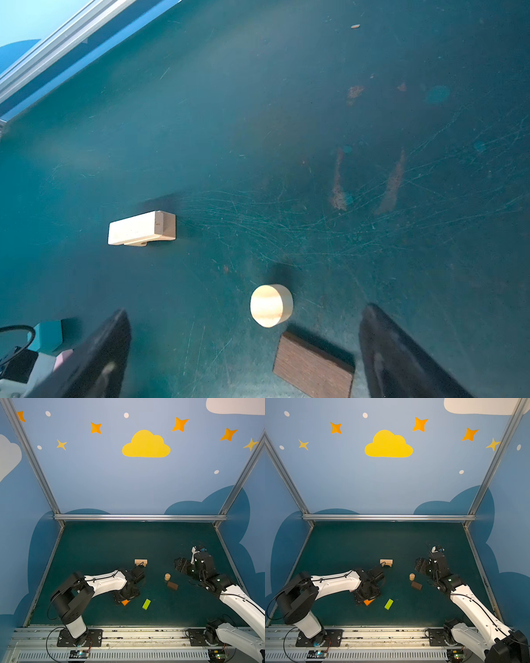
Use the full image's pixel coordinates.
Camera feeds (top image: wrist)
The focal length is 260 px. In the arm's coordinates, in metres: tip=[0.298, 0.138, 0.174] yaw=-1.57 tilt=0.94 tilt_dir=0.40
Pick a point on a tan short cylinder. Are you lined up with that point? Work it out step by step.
Tan short cylinder: at (271, 304)
Where the gripper would land if lowered straight down: (322, 296)
Error right in the picture ≈ -0.038 m
Error up in the picture ≈ -0.005 m
Picture right, in the arm's axes = (cos(yaw), sin(yaw)) = (cos(-1.57), sin(-1.57)) = (0.001, -1.000)
Picture up, in the arm's axes = (-sin(yaw), cos(yaw)) = (1.000, 0.001)
Move = error right × picture right + error up × picture up = -0.038 × (0.001, -1.000) + (-0.005) × (1.000, 0.001) = (-0.005, 0.038) m
Target = tip + move = (0.298, 0.138) + (-0.005, 0.038) = (0.293, 0.176) m
Length of the move = √((-0.005)² + 0.038²) = 0.038 m
Lined up (within 0.02 m)? 0.038 ≥ 0.02, so no
